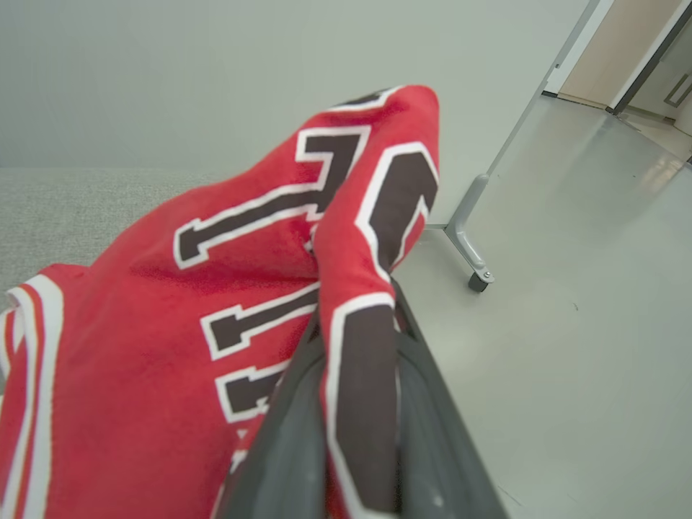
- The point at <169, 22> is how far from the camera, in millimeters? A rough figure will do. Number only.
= 459
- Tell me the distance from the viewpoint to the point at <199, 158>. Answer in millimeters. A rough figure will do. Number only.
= 605
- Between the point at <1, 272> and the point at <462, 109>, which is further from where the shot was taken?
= point at <462, 109>
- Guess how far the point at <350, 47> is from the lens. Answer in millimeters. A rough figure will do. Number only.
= 554
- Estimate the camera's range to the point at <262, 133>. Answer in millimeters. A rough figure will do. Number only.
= 609
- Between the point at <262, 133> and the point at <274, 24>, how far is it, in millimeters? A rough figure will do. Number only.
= 168
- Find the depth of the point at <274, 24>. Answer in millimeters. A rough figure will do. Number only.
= 499
